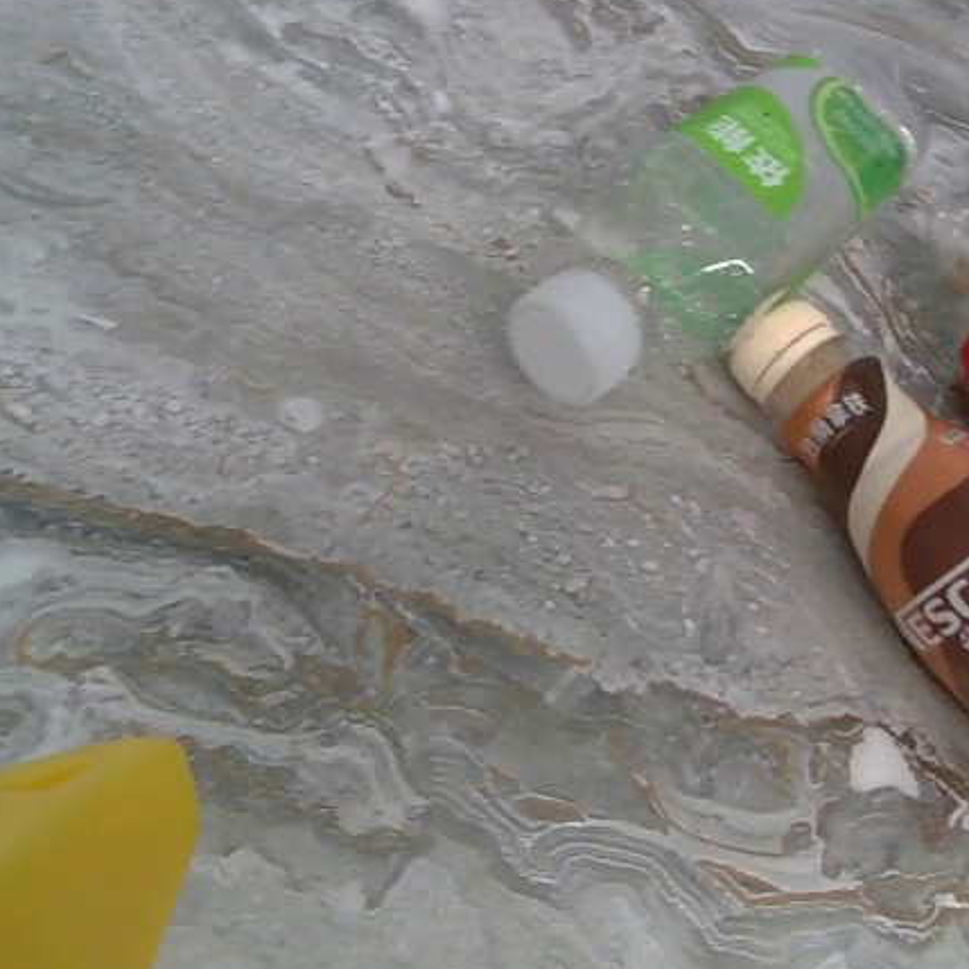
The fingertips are 118mm off the table.
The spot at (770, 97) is 57mm above the table.
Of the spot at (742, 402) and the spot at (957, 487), the spot at (742, 402) is lower.
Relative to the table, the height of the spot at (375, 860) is 0mm.
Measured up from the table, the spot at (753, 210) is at 57mm.
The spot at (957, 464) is 47mm above the table.
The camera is 210mm above the table.
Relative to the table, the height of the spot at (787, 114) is 58mm.
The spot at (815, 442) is 23mm above the table.
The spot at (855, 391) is 36mm above the table.
